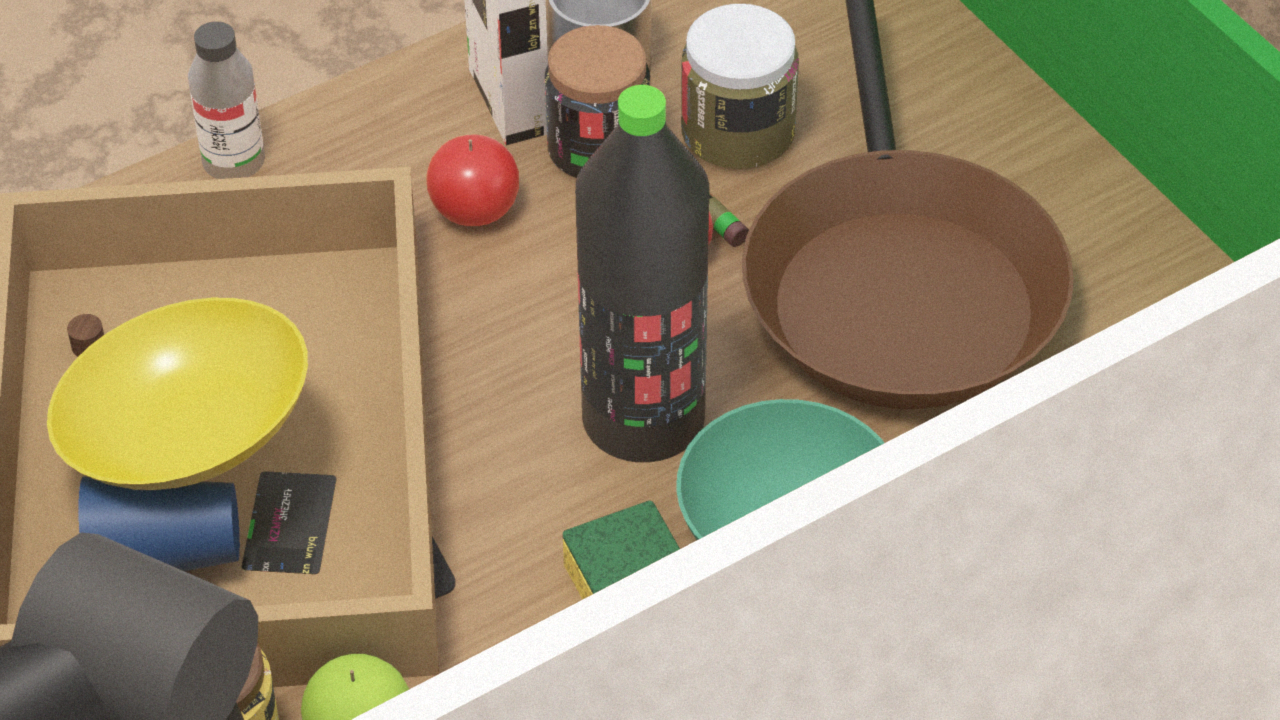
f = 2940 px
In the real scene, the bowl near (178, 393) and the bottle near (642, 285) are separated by 0.3 m, point to point.
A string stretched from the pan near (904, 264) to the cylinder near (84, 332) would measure 0.6 m.
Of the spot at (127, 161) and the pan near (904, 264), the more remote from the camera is the spot at (127, 161).
